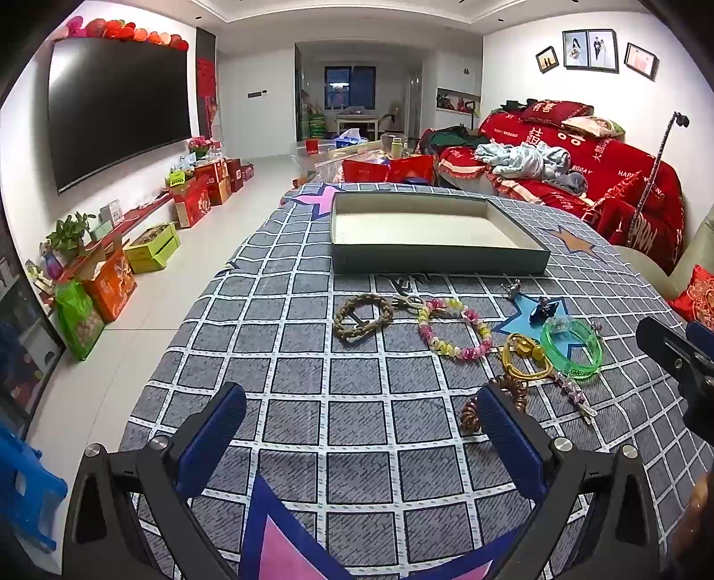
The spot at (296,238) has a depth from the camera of 37.8 centimeters.
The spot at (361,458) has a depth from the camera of 14.9 centimeters.
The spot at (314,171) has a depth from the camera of 99.1 centimeters.
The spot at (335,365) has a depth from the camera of 20.7 centimeters.
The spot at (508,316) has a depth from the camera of 25.3 centimeters.
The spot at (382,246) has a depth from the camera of 28.6 centimeters.
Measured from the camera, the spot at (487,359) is 21.0 centimeters away.
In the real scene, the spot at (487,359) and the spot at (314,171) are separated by 101.2 centimeters, point to point.
